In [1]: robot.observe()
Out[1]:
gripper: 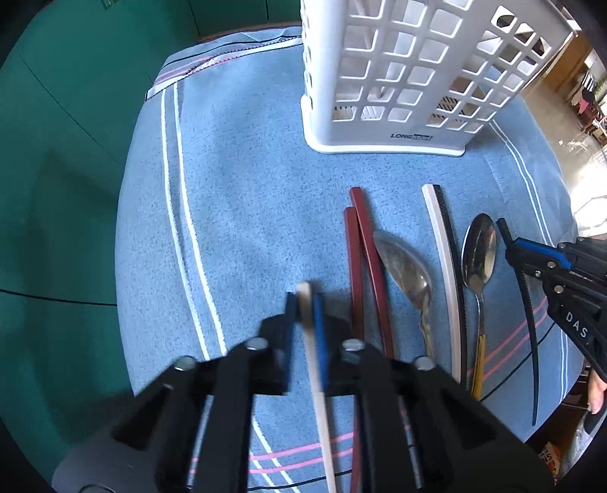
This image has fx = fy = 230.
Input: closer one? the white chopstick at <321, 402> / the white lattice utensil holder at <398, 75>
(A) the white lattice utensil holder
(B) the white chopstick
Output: (A)
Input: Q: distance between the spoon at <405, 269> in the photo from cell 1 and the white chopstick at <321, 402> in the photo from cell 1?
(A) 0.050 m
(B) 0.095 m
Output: (B)
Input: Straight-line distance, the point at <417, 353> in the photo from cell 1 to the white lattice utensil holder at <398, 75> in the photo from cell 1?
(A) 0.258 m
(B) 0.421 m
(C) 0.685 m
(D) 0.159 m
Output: (D)
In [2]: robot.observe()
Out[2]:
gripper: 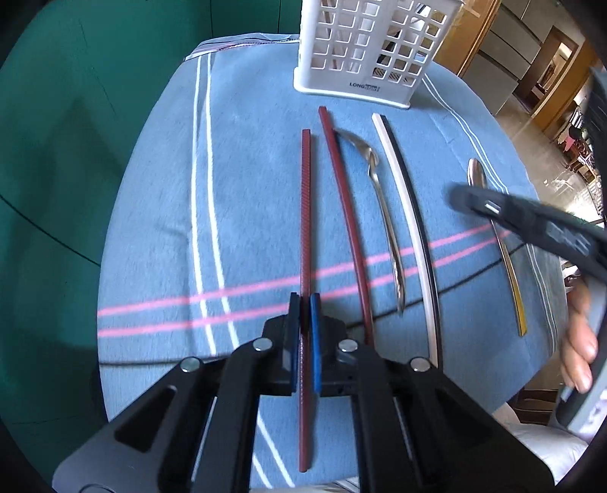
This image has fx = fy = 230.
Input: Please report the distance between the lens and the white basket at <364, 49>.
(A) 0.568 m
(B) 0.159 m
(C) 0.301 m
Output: (B)
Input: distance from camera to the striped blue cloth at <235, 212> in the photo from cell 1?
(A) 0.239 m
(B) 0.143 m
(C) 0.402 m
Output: (B)
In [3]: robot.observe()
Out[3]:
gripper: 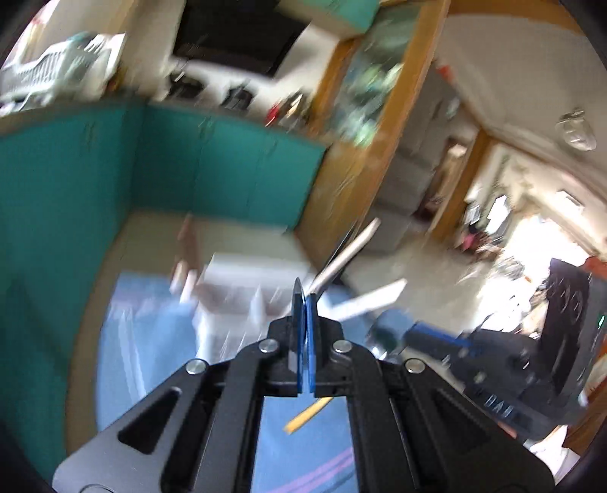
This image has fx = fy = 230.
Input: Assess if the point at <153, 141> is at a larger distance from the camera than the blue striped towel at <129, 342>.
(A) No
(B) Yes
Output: (B)
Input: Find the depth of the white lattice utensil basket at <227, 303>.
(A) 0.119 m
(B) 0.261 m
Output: (B)
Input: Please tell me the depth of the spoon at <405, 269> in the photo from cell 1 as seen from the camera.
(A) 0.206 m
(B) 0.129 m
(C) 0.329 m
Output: (B)
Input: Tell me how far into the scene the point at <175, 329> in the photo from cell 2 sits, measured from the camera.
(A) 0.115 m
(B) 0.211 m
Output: (A)
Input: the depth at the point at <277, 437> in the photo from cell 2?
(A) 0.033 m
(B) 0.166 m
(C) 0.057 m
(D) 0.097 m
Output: (D)
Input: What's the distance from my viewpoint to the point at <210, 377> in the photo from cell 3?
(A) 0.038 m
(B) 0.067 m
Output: (B)
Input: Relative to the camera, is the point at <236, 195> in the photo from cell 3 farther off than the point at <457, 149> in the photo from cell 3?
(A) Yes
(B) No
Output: (B)
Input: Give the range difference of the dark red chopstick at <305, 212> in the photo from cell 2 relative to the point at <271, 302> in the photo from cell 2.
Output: 0.024 m
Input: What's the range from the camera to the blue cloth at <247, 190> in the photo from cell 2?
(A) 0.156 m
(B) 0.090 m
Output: (A)
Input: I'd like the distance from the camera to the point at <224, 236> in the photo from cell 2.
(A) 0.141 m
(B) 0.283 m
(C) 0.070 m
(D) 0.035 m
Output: (A)
